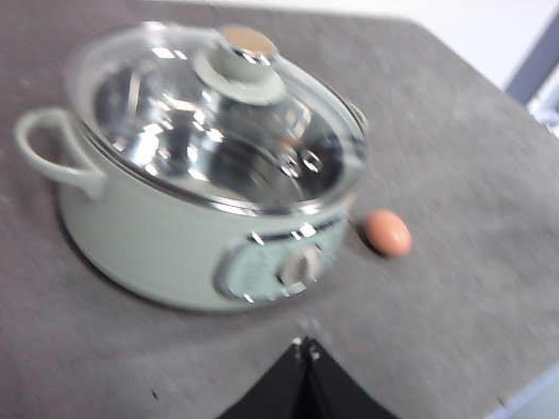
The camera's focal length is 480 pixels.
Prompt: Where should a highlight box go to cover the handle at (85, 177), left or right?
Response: left

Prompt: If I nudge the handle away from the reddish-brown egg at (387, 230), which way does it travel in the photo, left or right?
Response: left

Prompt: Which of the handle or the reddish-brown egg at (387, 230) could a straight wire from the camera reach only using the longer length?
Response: the reddish-brown egg

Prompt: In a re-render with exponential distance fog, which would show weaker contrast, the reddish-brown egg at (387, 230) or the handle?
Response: the reddish-brown egg

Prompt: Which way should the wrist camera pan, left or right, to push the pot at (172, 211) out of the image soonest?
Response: right

